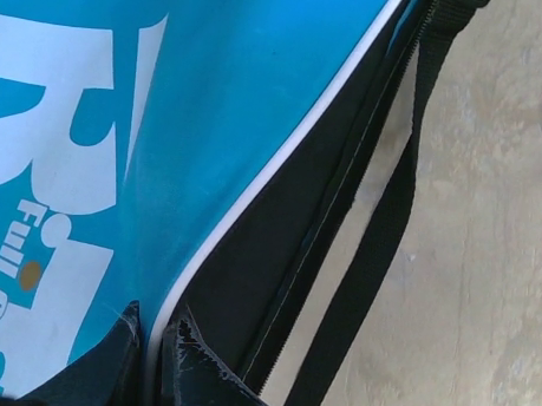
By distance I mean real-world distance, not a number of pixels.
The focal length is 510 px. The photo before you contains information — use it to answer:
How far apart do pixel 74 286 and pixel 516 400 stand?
0.857 ft

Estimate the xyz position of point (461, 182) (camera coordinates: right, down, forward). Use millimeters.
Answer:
(105, -11, 307)

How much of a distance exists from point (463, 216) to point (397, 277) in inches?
2.13

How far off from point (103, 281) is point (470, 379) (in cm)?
21.7

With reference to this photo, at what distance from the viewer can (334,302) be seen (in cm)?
27.7

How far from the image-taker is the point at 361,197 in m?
0.287

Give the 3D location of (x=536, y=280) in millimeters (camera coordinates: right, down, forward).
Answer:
(154, 46, 322)

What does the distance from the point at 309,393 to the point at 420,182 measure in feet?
0.427

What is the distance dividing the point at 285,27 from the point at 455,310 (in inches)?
8.38

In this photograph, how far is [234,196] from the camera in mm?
126

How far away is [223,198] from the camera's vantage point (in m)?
0.127

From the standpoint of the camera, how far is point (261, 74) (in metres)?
0.145

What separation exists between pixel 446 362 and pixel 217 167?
0.222 meters

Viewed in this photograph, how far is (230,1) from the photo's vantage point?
166 millimetres

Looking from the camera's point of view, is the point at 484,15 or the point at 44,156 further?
the point at 484,15

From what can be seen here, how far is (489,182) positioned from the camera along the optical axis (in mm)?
314

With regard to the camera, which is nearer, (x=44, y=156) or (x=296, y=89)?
(x=296, y=89)

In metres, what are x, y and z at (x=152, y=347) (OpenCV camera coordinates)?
(-0.025, 0.031, 0.105)

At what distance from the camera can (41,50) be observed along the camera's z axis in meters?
0.223

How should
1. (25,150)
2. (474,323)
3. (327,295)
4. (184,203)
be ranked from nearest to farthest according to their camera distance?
(184,203) < (25,150) < (327,295) < (474,323)

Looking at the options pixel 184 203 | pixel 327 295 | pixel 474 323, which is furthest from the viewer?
pixel 474 323

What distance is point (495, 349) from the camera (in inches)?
12.21

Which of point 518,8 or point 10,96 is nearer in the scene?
point 10,96
